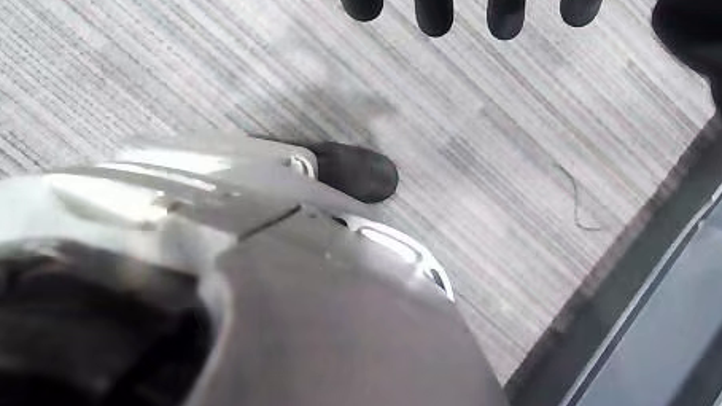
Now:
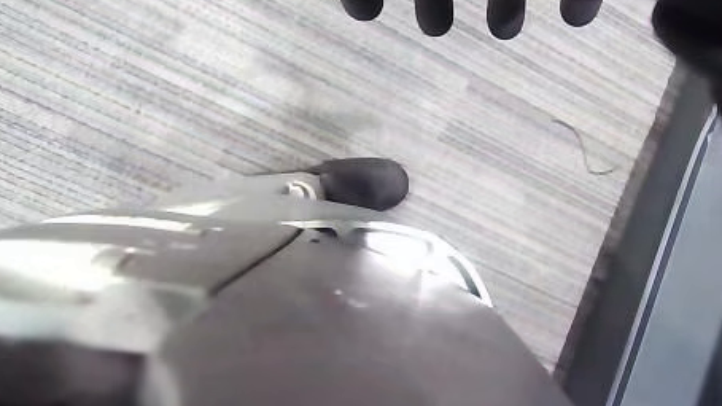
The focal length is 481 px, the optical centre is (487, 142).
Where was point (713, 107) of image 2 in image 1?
[713, 194]
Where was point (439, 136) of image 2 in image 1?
[440, 148]
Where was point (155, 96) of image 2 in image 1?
[189, 38]
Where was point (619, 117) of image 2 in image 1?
[621, 179]
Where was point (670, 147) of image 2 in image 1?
[662, 221]
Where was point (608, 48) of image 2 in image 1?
[628, 110]
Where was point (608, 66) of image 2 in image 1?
[623, 127]
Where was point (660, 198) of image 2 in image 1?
[637, 270]
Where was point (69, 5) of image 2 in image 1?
out of view
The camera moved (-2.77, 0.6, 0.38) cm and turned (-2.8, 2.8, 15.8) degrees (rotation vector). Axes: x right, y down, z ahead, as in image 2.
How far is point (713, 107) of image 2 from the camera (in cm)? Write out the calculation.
Same point in image 1: (713, 194)
Lens distortion: small
With the camera's turn undone = (713, 194) rotated by (2.8, -2.8, -15.8) degrees = (687, 111)
Disparity in x = 687 - 713 = -26 px
Pixels from centre = 687 - 487 = 200 px
Depth = (focal length * move right - pixels from centre * move ahead) / disparity = (481 * (-2.77) - 200 * 0.38) / (-26) = (-1332.37 - 76) / (-26) = -1408.37 / (-26) = 54.2 cm
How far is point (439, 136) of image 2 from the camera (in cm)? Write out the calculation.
Same point in image 1: (440, 148)
Lens distortion: small
With the camera's turn undone = (440, 148) rotated by (2.8, -2.8, -15.8) degrees = (417, 141)
Disparity in x = 417 - 439 = -22 px
Pixels from centre = 417 - 487 = -70 px
Depth = (focal length * move right - pixels from centre * move ahead) / disparity = (481 * (-2.77) - (-70) * 0.38) / (-22) = (-1332.37 - (-26.6)) / (-22) = -1305.77 / (-22) = 59.4 cm
